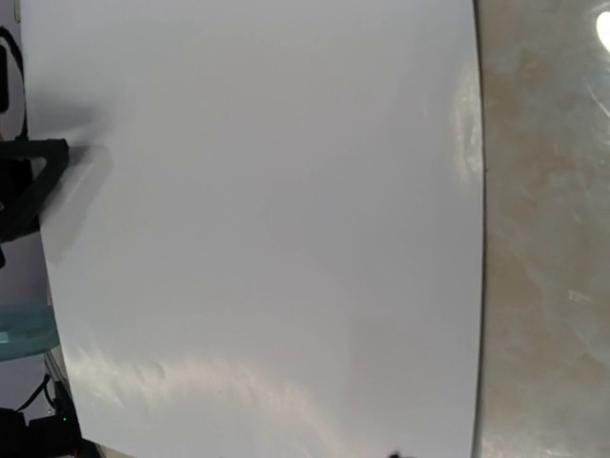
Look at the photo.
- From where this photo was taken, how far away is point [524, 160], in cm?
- ~15.0 cm.
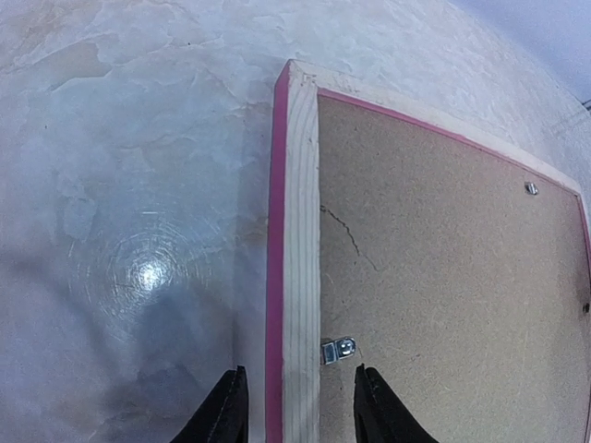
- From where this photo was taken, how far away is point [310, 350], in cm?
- ~10.7 cm.
